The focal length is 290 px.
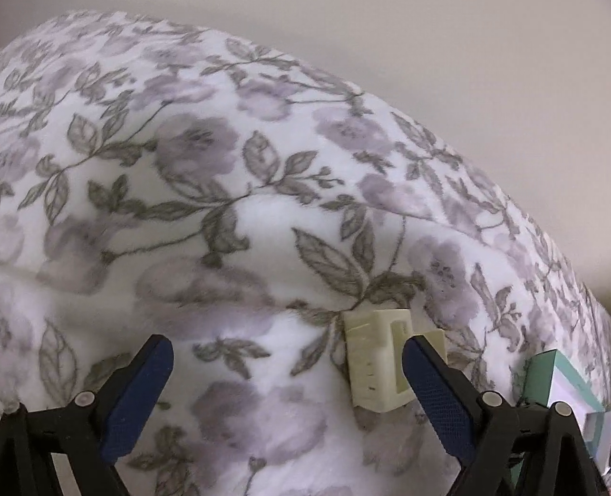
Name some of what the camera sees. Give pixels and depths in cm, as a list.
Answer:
- floral blanket (191, 167): 18.0 cm

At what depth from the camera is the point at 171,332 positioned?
0.13 metres

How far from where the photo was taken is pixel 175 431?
0.361ft

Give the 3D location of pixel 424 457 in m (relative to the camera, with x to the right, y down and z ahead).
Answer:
(0.078, 0.130, 0.138)

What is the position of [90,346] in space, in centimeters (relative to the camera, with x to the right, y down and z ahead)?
(-10.7, 4.9, 11.2)

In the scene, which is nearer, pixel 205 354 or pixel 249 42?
pixel 205 354

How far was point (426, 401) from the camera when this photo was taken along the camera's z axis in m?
0.09

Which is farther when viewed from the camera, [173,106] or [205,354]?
[173,106]

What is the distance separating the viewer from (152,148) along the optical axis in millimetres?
178

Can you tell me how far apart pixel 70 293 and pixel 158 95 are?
0.592 feet

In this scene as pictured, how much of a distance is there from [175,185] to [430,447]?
23.6 centimetres

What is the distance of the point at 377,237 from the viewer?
0.19m

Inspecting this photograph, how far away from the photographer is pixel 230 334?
0.448ft

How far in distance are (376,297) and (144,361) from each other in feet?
0.45

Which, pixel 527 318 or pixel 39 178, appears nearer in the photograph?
pixel 39 178

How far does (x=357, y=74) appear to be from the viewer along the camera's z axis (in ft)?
0.97

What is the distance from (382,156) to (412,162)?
35 mm

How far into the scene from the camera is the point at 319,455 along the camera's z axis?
0.12 metres
